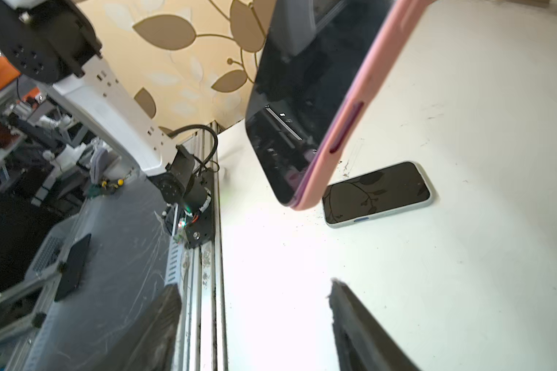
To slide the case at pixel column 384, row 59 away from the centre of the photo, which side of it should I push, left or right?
left
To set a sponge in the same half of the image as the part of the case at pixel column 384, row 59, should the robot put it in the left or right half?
right
